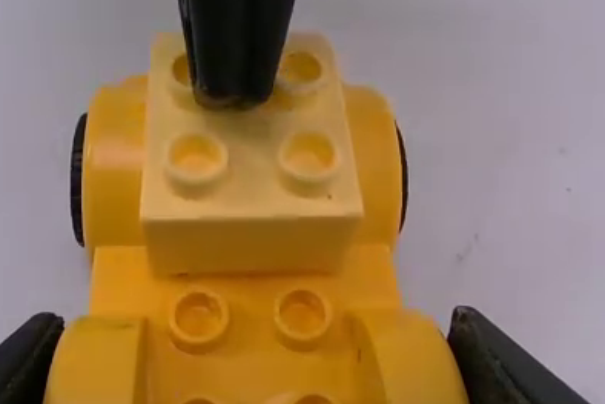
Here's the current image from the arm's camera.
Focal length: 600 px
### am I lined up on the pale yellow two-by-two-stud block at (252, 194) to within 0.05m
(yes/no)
yes

